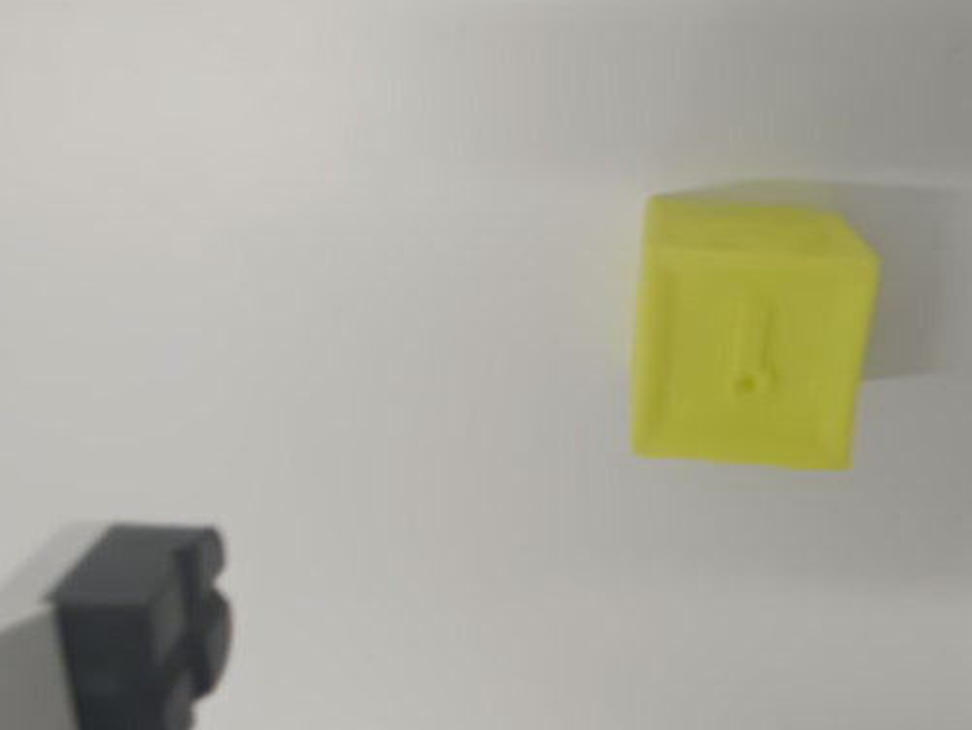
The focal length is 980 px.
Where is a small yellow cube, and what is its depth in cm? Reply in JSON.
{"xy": [753, 315], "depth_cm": 23.3}
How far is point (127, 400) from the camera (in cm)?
29.5
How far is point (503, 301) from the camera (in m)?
0.28
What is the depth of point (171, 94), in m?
0.27
